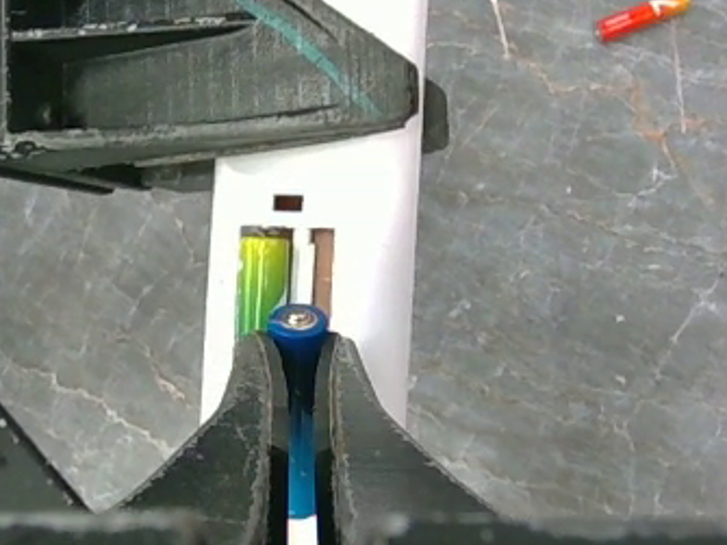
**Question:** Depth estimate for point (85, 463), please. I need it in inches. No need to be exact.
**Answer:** 15 inches.

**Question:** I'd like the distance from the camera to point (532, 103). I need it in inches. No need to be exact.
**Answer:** 16 inches.

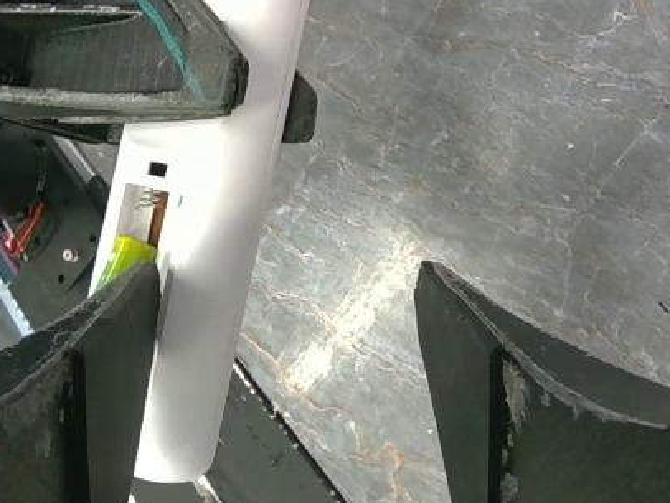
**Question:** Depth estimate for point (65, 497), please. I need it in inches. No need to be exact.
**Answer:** 3 inches.

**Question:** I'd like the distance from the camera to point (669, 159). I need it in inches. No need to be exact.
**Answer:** 12 inches.

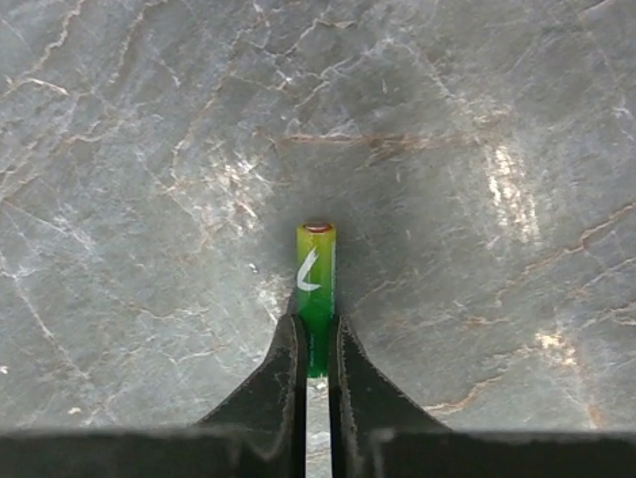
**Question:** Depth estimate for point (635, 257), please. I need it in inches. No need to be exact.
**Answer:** 5 inches.

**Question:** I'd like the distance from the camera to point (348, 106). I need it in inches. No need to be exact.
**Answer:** 5 inches.

